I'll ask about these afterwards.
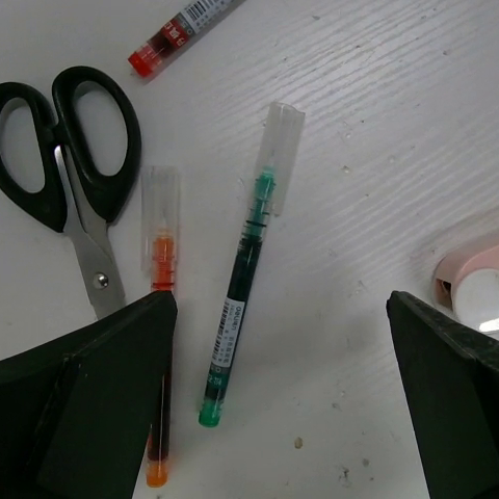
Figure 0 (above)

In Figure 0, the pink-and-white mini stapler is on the right.
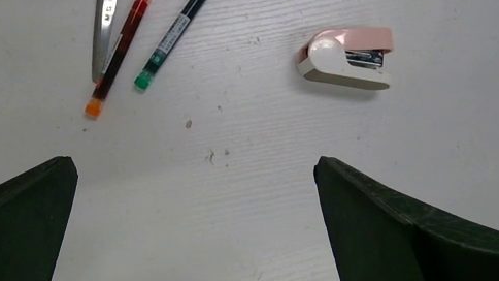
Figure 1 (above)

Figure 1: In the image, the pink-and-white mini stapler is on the right.
